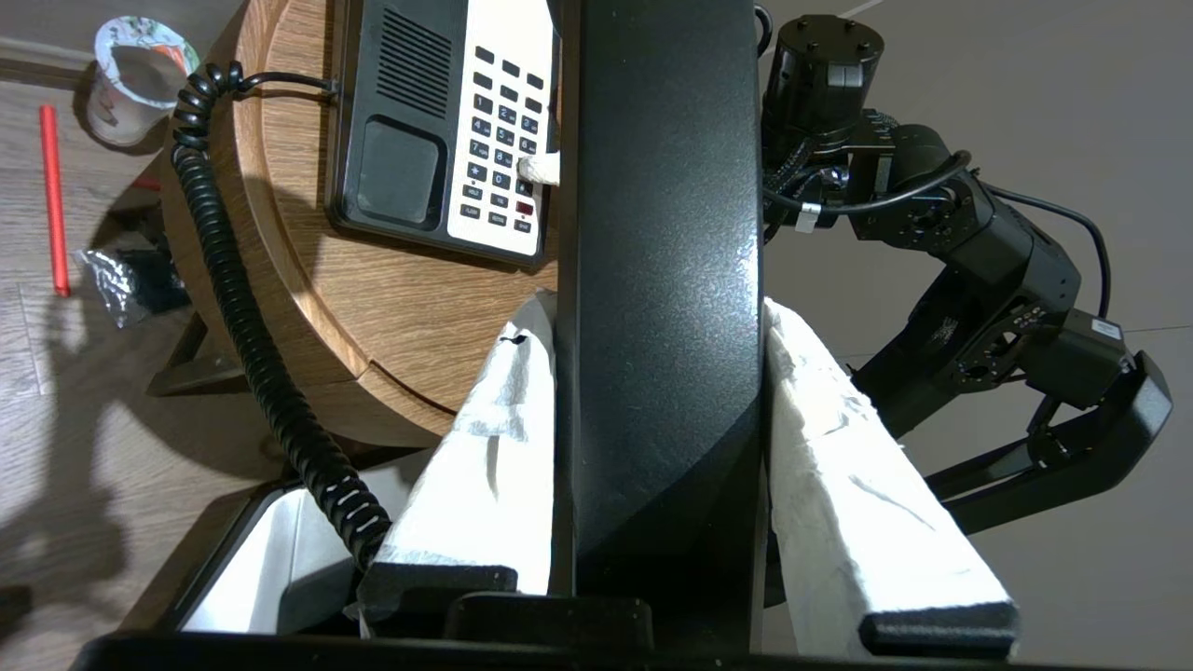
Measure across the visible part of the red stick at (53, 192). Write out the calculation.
True size ≈ 23.7 cm
Endpoints: (47, 104), (62, 296)
Size in the image = √((62 − 47)² + (296 − 104)²) = 193 px
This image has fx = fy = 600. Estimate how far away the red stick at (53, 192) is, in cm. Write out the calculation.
Depth = focal length × true size ÷ size in the image = 600 × 23.7 ÷ 193 = 73.7 cm
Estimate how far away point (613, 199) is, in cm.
9.5
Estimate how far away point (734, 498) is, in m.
0.092
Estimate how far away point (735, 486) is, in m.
0.092
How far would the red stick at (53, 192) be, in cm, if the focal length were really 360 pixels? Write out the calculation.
Depth = focal length × true size ÷ size in the image = 360 × 23.7 ÷ 193 = 44.2 cm
